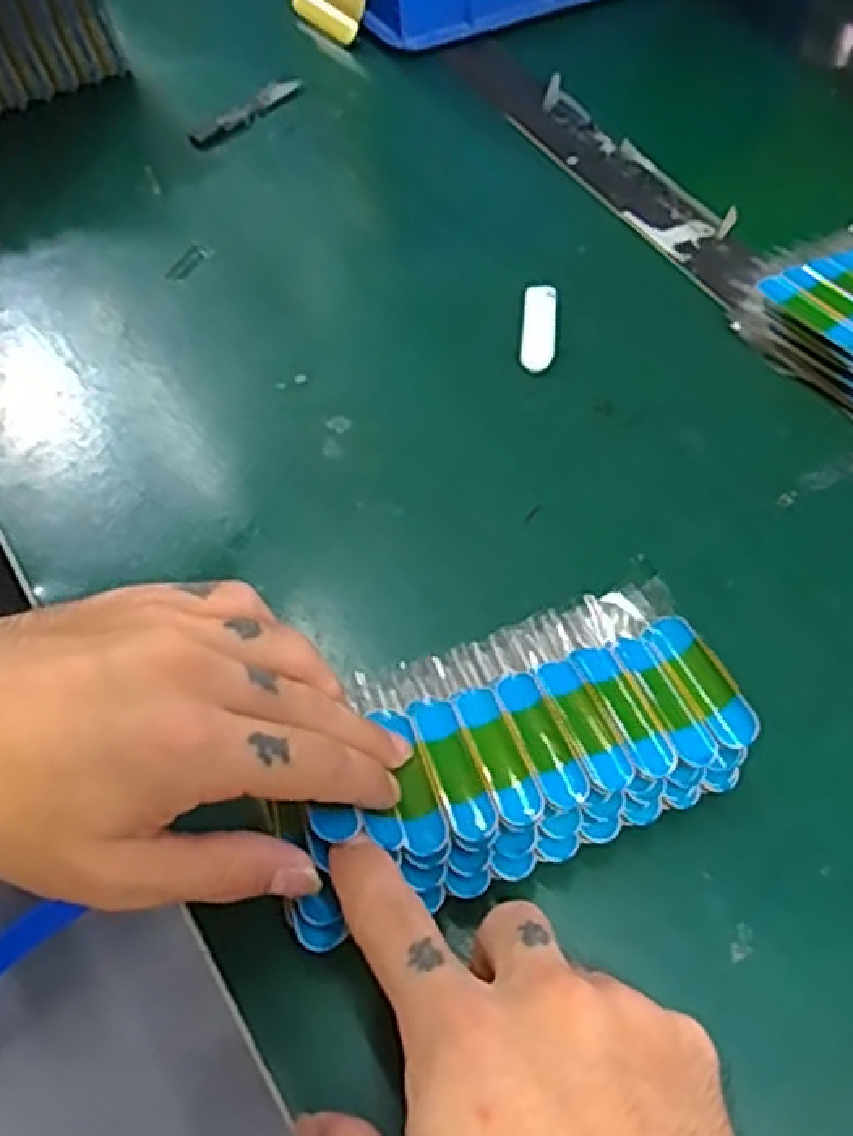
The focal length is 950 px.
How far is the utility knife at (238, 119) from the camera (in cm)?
55.0
